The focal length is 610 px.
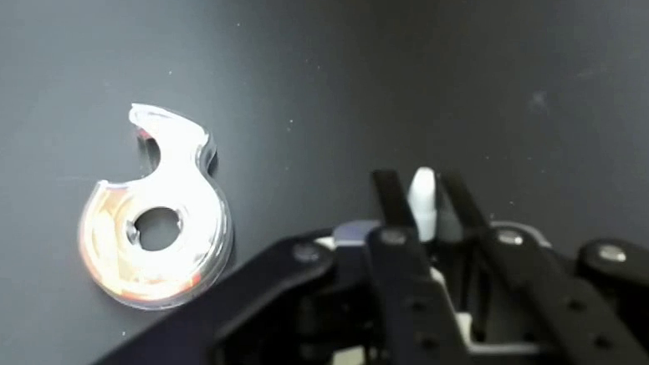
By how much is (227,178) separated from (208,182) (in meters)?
0.015

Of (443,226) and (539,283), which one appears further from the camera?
(443,226)

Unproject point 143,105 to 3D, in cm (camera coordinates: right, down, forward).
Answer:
(-8.7, -3.7, 28.9)

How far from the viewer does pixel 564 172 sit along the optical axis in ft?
1.038

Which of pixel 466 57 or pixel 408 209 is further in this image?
pixel 466 57

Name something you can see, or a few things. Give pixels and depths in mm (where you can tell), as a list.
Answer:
- pen (423, 203)
- tape (172, 190): 278 mm

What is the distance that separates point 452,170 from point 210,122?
124 millimetres

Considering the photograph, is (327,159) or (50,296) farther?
(327,159)

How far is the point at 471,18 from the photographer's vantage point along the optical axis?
0.345 m

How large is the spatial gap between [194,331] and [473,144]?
24.3cm

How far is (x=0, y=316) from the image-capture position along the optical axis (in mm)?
266

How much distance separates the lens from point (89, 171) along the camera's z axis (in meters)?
0.293

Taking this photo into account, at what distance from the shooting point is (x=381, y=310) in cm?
9.8

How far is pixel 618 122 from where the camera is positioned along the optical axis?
0.330 meters

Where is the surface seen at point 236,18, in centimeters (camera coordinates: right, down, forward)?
(-4.9, -9.0, 33.1)

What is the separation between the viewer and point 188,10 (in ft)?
1.084

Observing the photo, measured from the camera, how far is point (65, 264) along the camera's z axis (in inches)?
10.88

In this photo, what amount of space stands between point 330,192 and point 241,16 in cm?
11.3
